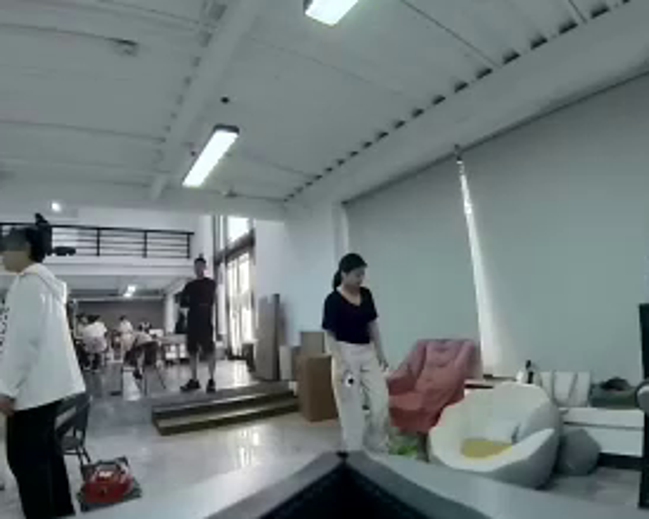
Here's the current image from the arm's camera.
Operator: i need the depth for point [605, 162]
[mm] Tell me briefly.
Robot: The distance between the lens and point [605, 162] is 2079 millimeters.
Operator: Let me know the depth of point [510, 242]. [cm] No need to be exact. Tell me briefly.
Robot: Point [510, 242] sits 269 centimeters from the camera.
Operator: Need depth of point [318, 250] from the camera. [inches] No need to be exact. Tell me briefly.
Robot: The distance between the lens and point [318, 250] is 179 inches.
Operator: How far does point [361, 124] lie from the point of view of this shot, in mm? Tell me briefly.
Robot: The distance from the camera to point [361, 124] is 3289 millimeters.
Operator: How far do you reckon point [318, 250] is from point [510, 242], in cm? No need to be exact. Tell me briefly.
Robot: A straight line from point [318, 250] to point [510, 242] would be 244 centimeters long.
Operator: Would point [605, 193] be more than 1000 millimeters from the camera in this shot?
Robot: yes
